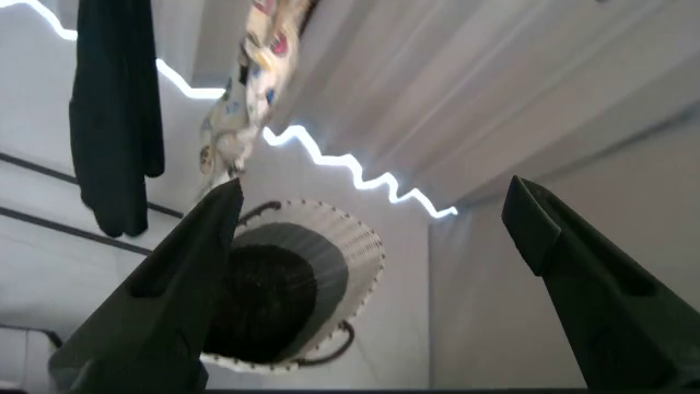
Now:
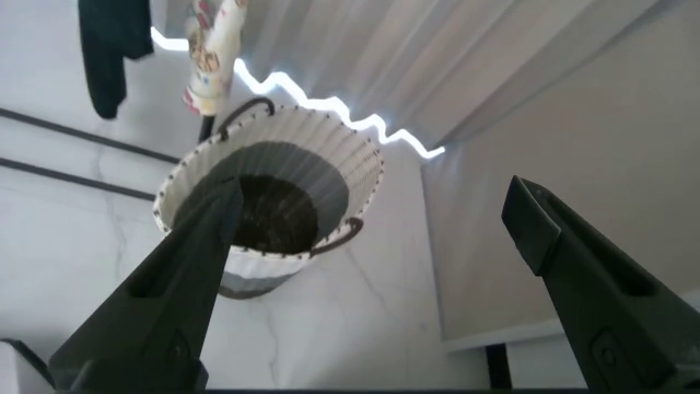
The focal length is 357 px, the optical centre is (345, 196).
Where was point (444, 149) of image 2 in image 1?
[455, 210]
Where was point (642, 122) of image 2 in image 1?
[654, 241]
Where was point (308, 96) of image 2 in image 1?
[323, 153]
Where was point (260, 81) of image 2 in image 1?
[278, 134]
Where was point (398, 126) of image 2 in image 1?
[411, 186]
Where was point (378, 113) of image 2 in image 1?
[392, 172]
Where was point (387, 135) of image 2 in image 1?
[399, 195]
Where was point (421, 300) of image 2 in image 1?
[413, 371]
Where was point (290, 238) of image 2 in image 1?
[289, 303]
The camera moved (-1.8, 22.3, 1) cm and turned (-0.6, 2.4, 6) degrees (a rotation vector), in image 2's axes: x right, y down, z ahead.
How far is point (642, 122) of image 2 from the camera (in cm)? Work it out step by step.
In image 1: (654, 241)
Lens distortion: too large to triangulate
Estimated depth ≈ 93.8 cm
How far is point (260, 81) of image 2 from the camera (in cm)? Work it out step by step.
In image 1: (278, 134)
Lens distortion: small
With the camera's turn undone = (278, 134) rotated by (0.6, -2.4, -6) degrees = (256, 138)
Parallax in y = 138 − 81 = 57 px
Pixels from centre = 138 − 196 = -58 px
Depth = (focal length × move down − pixels from centre × move ahead) ÷ parallax = (357 × 22.3 − (-58) × 1) ÷ 57 = (7961.1 − (-58)) ÷ 57 = 8019.1 ÷ 57 = 140.7 cm
